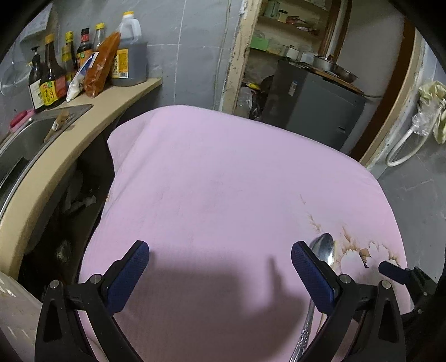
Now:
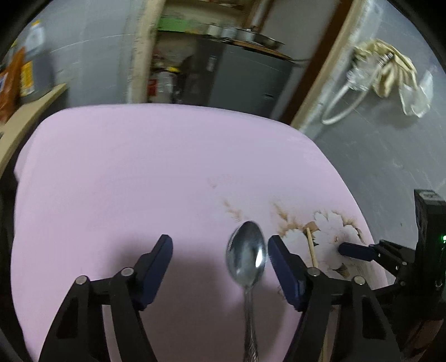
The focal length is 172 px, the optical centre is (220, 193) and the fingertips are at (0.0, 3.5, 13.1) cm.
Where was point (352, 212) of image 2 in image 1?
[398, 249]
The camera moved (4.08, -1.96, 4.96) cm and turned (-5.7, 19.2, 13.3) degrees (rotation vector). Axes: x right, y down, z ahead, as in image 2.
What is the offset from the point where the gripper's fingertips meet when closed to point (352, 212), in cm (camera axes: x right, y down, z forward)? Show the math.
Match in image 1: (398, 249)
Lens distortion: too large to triangulate
Depth by eye ≈ 22.9 cm
Right of the camera ≈ 22.8 cm
Down from the camera ≈ 3.2 cm
From the fingertips = (right, down, depth) - fingertips = (22.8, 3.2, 22.9) - (0.0, 3.5, 13.1) = (22.8, -0.3, 9.8) cm
Is that point where the fingertips would close? no
